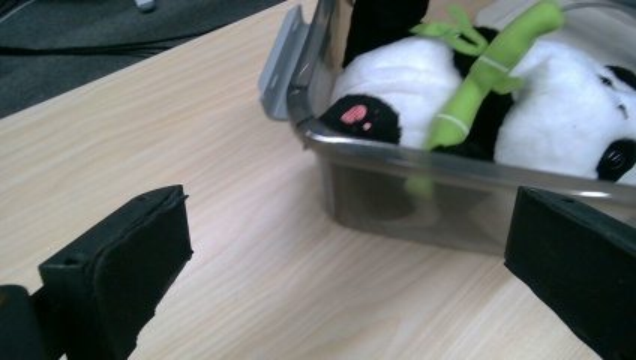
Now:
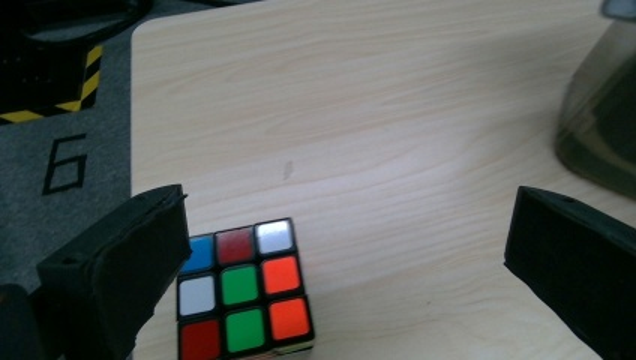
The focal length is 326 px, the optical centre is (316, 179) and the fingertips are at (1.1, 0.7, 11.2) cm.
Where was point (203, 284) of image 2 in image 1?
out of view
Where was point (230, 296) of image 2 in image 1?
out of view
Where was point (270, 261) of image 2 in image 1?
out of view
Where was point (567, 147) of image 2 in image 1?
[332, 199]
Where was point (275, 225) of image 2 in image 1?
out of view
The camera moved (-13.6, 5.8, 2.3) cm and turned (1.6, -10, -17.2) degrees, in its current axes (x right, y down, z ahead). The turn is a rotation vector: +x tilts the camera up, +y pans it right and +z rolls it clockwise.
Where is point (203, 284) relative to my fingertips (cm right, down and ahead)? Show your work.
Same point in image 1: out of view, so can't triangulate
Estimated depth ≈ 14.0 cm
Right of the camera = (x − centre x) × depth ÷ focal length = (203 − 316) × 14.0 ÷ 326 = -4.9 cm
Down from the camera = (y − centre y) × depth ÷ focal length = (284 − 179) × 14.0 ÷ 326 = 4.5 cm
Offset = (right, down, depth) − fingertips = (-4.9, 4.5, 14.0) − (1.1, 0.7, 11.2) = (-6.0, 3.8, 2.8) cm
Would closing now pinch that exact spot? no
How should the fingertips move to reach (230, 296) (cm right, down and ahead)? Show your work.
Same point in image 1: out of view, so can't triangulate
Estimated depth ≈ 13.8 cm
Right of the camera = (x − centre x) × depth ÷ focal length = (230 − 316) × 13.8 ÷ 326 = -3.6 cm
Down from the camera = (y − centre y) × depth ÷ focal length = (296 − 179) × 13.8 ÷ 326 = 5.0 cm
Offset = (right, down, depth) − fingertips = (-3.6, 5.0, 13.8) − (1.1, 0.7, 11.2) = (-4.7, 4.3, 2.6) cm
Would closing now pinch that exact spot? no
